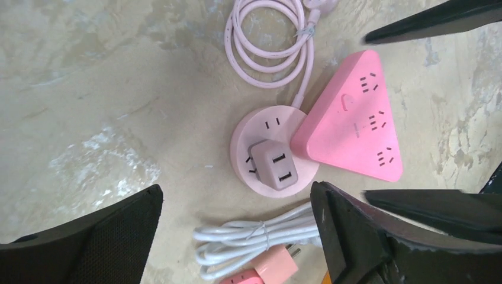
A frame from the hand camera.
Q1. Is the plug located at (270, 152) horizontally offset to the right of the gripper?
A1. yes

Q2. Would a rightward motion of the gripper carry it away from the round pink socket hub?
A2. no

